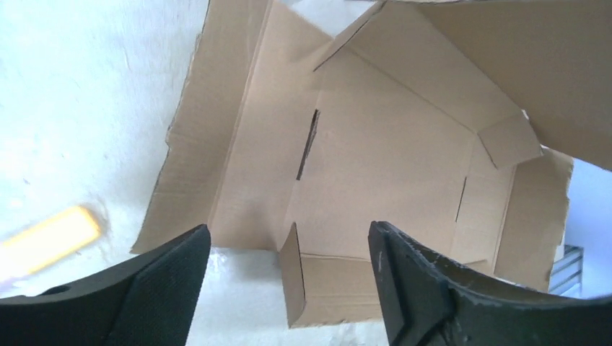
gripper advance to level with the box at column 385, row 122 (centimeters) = 16
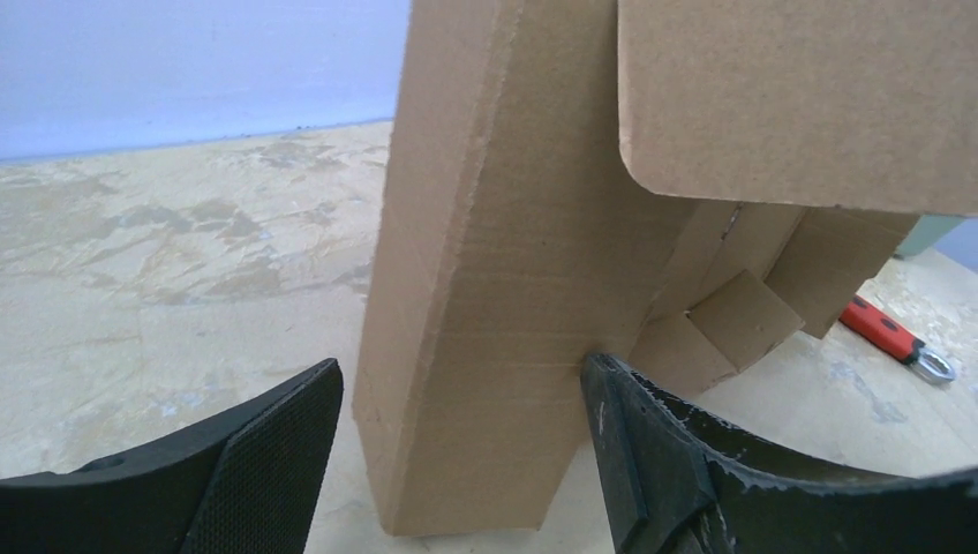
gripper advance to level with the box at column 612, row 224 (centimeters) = 1
